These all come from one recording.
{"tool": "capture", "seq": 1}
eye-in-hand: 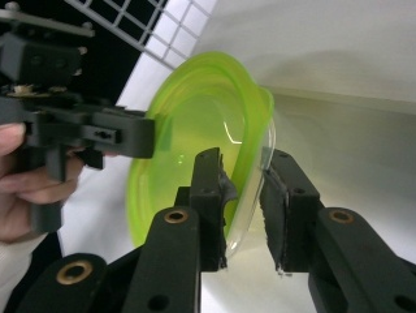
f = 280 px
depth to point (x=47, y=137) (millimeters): 185
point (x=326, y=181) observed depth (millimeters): 145
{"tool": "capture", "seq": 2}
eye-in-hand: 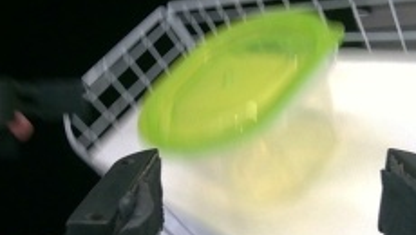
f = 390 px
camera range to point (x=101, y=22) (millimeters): 813
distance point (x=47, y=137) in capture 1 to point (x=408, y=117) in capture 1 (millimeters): 204
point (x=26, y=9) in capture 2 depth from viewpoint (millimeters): 756
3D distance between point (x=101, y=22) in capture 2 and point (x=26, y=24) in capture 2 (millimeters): 135
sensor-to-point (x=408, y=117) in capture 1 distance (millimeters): 125
